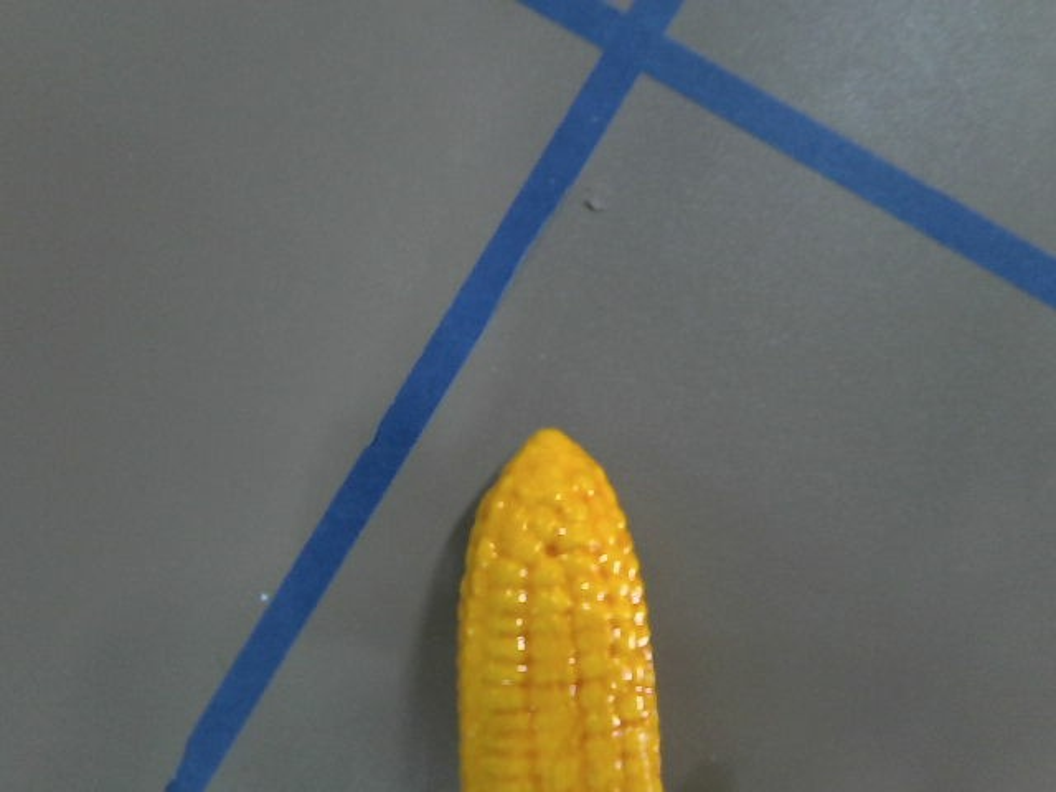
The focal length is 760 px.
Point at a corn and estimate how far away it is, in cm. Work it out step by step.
Pixel: (558, 716)
Opposite edges: (459, 615), (646, 609)
Apparent span = sqrt((646 - 459)^2 + (615 - 609)^2) = 187 px
Actual span: about 3.7 cm
Distance = focal length * actual span / apparent span = 760 * 3.7 / 187 = 15.0 cm
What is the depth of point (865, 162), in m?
0.176
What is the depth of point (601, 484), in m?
0.158
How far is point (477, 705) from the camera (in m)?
0.148
